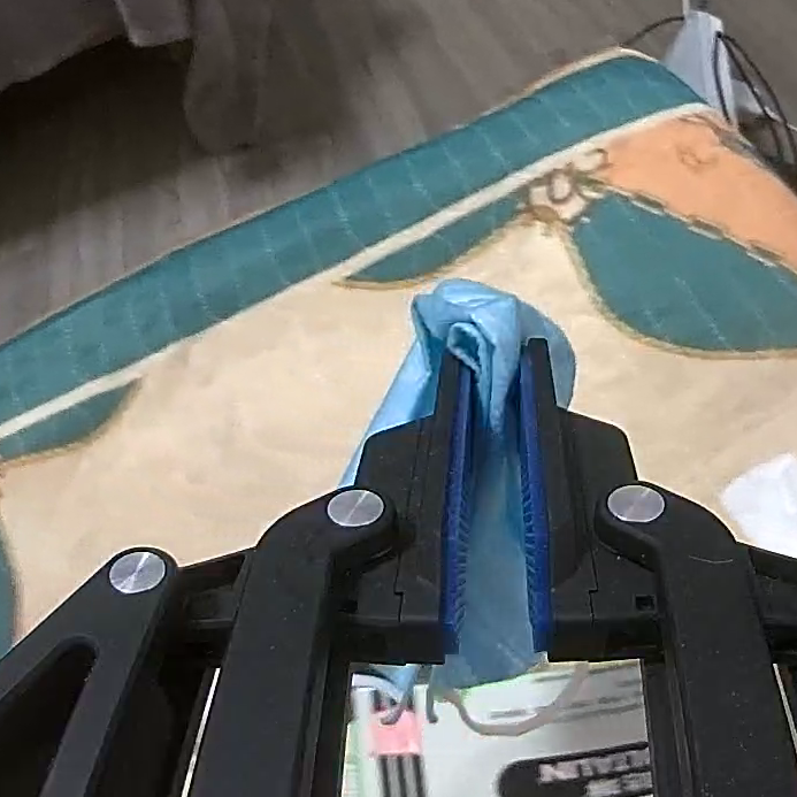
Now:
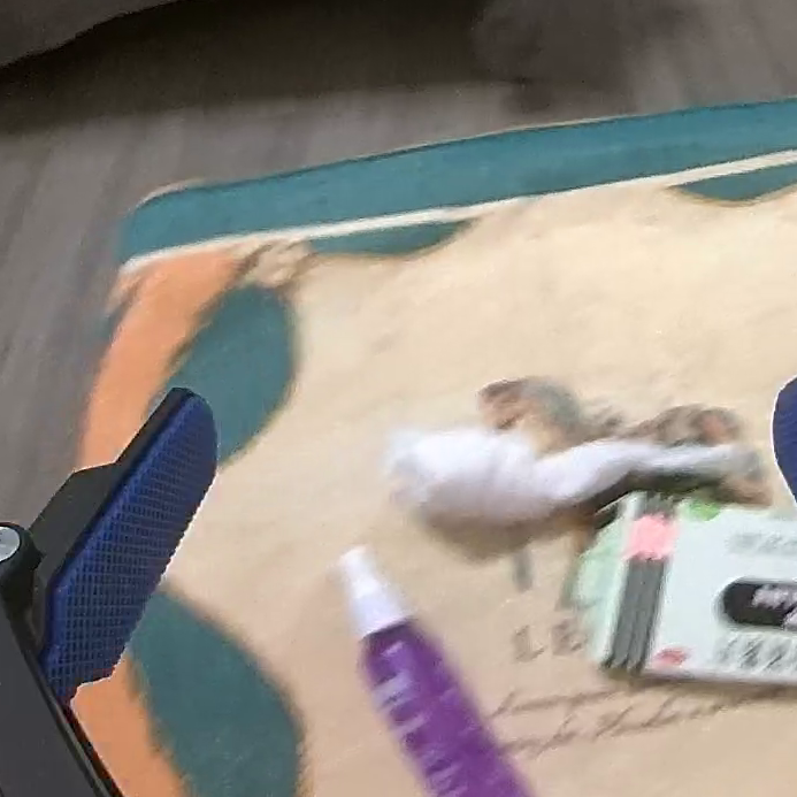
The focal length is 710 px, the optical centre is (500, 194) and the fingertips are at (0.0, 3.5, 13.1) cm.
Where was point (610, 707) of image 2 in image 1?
out of view
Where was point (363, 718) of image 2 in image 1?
out of view
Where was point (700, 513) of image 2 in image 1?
[445, 697]
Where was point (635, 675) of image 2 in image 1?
out of view
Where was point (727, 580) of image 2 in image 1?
[501, 764]
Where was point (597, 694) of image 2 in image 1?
out of view
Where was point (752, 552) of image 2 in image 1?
[522, 728]
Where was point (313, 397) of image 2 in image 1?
[37, 619]
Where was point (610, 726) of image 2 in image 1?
out of view
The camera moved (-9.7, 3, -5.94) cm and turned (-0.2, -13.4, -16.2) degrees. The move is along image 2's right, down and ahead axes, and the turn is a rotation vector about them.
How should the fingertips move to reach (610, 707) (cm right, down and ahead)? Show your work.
In image 1: out of view, so can't triangulate
Depth by eye ≈ 21.7 cm
Right of the camera ≈ 4.2 cm
Down from the camera ≈ 19.6 cm
Offset = (right, down, depth) - fingertips = (4.2, 19.6, 21.7) - (0.0, 3.5, 13.1) = (4.2, 16.1, 8.6) cm
Would closing now pinch that exact spot? no
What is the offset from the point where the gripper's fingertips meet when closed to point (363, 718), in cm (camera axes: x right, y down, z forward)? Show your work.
In image 1: out of view, so can't triangulate
Depth by eye ≈ 21.9 cm
Right of the camera ≈ -5.4 cm
Down from the camera ≈ 20.5 cm
Offset = (right, down, depth) - fingertips = (-5.4, 20.5, 21.9) - (0.0, 3.5, 13.1) = (-5.4, 17.0, 8.8) cm
Would closing now pinch that exact spot? no
